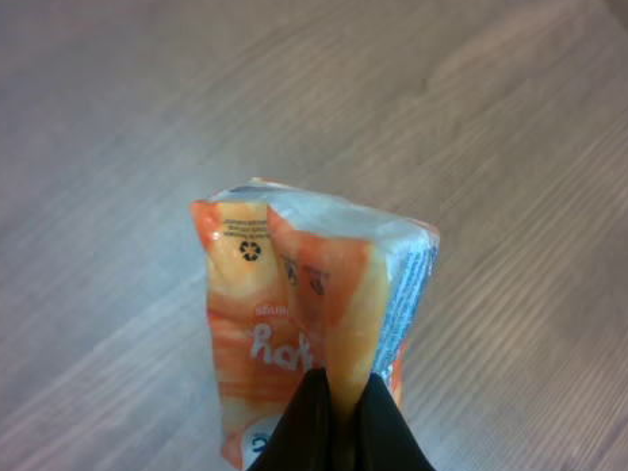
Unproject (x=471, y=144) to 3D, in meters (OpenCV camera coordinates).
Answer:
(0.154, -0.089, 0.416)

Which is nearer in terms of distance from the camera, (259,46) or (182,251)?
(182,251)

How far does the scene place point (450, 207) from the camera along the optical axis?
403 mm

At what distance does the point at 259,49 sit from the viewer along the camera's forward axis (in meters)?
0.396

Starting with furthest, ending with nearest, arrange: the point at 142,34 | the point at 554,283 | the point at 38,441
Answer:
1. the point at 554,283
2. the point at 142,34
3. the point at 38,441

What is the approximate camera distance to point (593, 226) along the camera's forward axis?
42.5 cm

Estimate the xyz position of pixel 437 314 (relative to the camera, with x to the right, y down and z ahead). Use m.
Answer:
(0.112, 0.071, 0.387)

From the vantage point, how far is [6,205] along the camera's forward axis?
0.347 meters

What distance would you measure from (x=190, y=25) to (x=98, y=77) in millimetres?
89

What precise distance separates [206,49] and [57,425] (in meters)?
0.318

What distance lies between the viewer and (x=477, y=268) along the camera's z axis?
39.9 cm

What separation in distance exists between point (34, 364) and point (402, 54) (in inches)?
15.88

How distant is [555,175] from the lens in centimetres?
42.6

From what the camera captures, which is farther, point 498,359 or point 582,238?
point 582,238

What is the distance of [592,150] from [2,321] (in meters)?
0.550

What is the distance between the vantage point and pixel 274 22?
40.2cm

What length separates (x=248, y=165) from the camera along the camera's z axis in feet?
1.245
